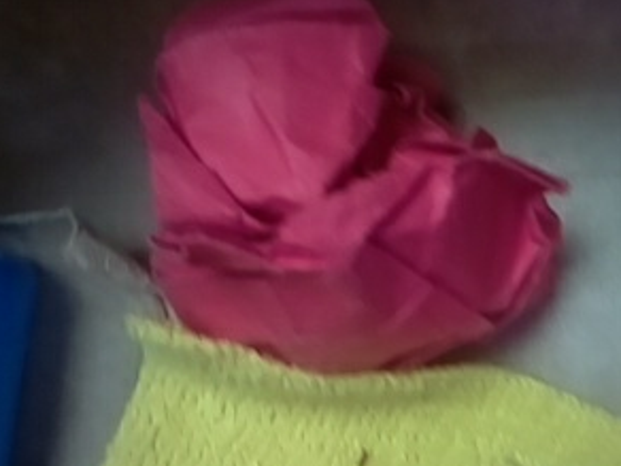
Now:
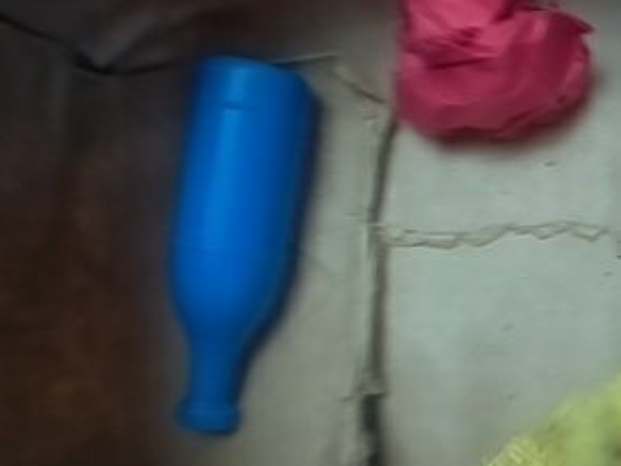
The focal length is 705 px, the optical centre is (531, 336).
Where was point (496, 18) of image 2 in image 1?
[348, 171]
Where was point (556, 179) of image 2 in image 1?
[495, 443]
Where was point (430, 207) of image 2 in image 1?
out of view
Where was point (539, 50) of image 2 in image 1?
[444, 239]
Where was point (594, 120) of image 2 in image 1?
[567, 330]
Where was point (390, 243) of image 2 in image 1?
out of view
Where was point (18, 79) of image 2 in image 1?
out of view
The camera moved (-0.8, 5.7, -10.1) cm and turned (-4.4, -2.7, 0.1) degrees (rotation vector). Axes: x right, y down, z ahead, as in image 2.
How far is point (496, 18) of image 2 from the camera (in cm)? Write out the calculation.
Match in image 1: (348, 171)
Lens distortion: small
With the camera's turn undone = (348, 171) rotated by (4.4, 2.7, -0.1) degrees = (379, 115)
Parallax in x = 379 − 496 = -117 px
Pixels from centre = 379 − 531 = -152 px
Depth = (focal length × move right − pixels from centre × move ahead) / parallax = (705 × (-0.8) − (-152) × (-10.1)) / (-117) = (-564 − 1535.2) / (-117) = -2099.2 / (-117) = 17.9 cm
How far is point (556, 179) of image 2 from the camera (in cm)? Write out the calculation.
Match in image 1: (495, 443)
Lens distortion: small
With the camera's turn undone = (495, 443) rotated by (4.4, 2.7, -0.1) degrees = (529, 388)
Parallax in y = 388 − 179 = 209 px
Pixels from centre = 388 − 336 = 52 px
Depth = (focal length × move down − pixels from centre × move ahead) / parallax = (705 × 5.7 − 52 × (-10.1)) / 209 = (4018.5 − (-525.2)) / 209 = 4543.7 / 209 = 21.7 cm
